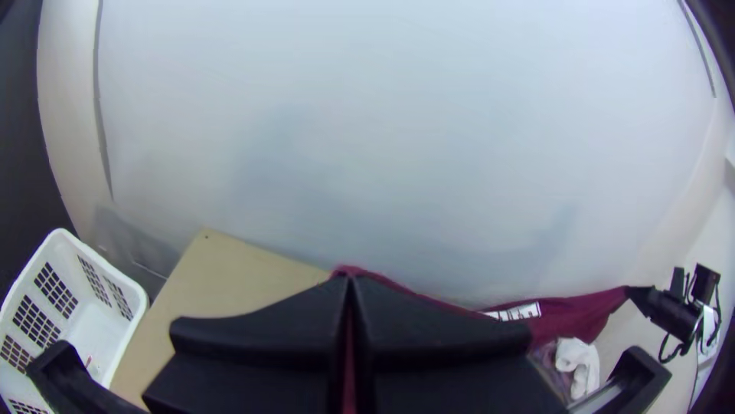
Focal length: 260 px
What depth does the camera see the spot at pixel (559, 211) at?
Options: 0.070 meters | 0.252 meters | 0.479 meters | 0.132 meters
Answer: 0.479 meters
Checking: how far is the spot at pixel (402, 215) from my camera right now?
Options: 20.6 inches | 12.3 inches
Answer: 20.6 inches
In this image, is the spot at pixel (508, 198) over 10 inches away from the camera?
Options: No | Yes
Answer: Yes
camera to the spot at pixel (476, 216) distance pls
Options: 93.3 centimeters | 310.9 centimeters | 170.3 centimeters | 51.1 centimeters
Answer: 51.1 centimeters
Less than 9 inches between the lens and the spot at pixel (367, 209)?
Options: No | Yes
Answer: No
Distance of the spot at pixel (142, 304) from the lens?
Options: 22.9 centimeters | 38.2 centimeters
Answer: 38.2 centimeters
